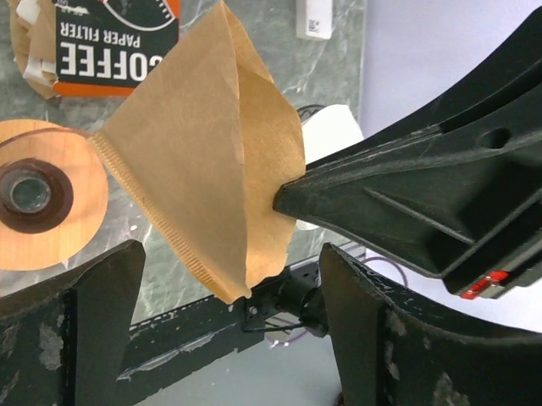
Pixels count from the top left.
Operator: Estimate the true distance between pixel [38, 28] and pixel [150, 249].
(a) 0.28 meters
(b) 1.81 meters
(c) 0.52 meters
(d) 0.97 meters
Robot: (a)
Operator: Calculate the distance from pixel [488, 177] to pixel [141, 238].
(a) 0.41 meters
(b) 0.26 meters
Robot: (a)
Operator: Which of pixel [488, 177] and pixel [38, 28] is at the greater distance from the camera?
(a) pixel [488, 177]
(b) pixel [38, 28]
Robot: (b)
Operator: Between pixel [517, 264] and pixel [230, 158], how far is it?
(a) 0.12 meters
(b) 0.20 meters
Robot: (a)
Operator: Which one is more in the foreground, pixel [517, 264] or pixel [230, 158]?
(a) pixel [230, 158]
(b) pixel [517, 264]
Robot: (a)
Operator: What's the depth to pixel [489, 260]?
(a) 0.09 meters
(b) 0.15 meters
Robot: (b)
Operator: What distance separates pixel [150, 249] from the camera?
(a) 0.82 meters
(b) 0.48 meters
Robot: (b)
